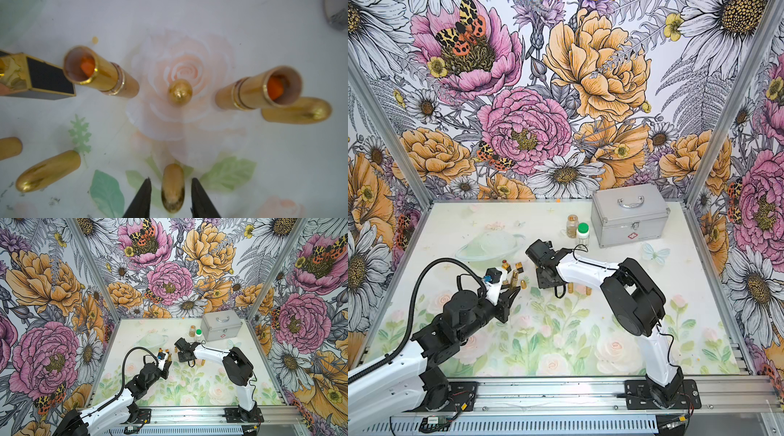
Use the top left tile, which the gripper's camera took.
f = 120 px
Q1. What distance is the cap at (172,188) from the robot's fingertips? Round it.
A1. 1cm

